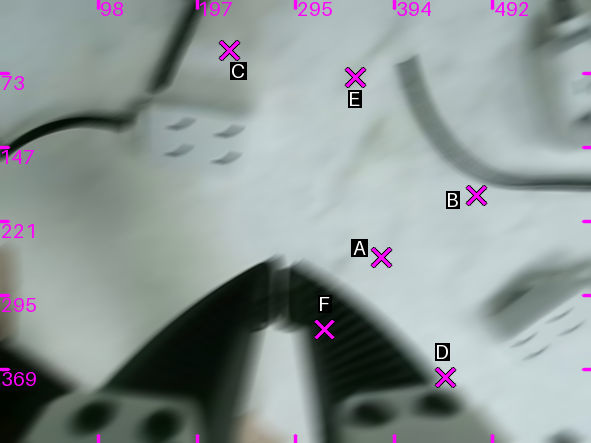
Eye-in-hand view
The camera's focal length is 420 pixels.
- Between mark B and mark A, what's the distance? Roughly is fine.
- Roughly 6cm.
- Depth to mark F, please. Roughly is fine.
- Roughly 10cm.
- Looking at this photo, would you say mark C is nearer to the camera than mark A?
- Yes.
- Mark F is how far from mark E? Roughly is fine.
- Roughly 13cm.
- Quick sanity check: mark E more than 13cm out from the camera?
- Yes.
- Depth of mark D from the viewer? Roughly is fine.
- Roughly 26cm.
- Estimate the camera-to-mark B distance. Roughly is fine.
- Roughly 22cm.
